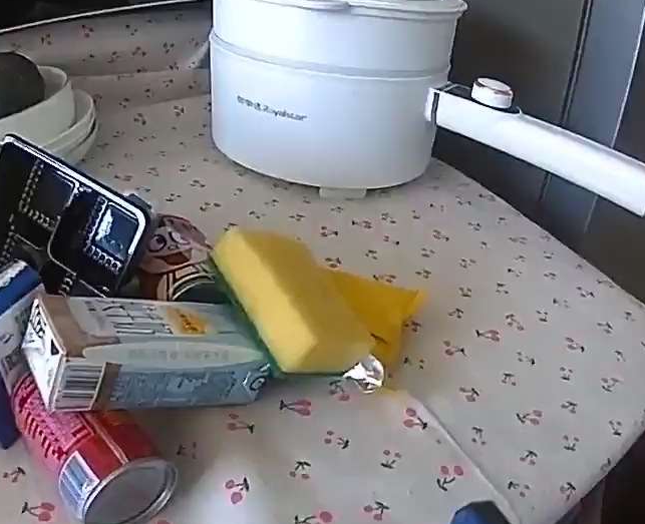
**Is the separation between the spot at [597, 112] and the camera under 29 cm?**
no

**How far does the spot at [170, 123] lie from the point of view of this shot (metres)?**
approx. 0.629 m

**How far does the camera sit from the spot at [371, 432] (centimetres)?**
approx. 32.2 cm

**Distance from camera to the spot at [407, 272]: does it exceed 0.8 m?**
no

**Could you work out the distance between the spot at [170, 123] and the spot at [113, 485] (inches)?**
approx. 18.2 in

